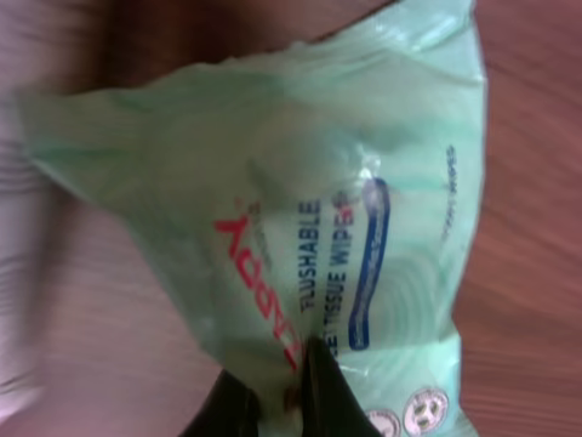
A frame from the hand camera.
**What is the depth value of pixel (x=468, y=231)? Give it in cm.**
Approximately 11.3 cm

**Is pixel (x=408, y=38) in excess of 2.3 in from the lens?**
Yes

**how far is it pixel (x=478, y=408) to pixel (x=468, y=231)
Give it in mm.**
Approximately 84 mm

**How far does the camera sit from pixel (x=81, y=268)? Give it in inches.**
Approximately 3.9 in

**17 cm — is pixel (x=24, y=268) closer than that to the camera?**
Yes

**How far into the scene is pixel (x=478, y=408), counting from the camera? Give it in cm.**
Approximately 15.4 cm

